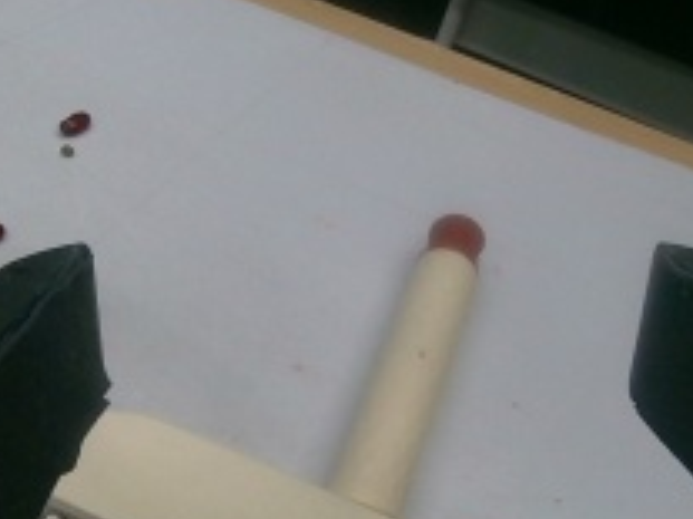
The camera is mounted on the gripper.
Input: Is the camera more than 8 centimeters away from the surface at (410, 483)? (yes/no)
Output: yes
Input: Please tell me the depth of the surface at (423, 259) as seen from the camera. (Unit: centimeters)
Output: Approximately 27.7 centimeters.
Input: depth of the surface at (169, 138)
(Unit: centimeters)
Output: About 31.3 centimeters from the camera.
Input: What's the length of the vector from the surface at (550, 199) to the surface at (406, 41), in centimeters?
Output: It comes to 21.0 centimeters.
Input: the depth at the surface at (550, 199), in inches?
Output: About 14.2 inches from the camera.
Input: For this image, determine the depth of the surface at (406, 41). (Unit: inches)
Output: 20.4 inches, roughly.
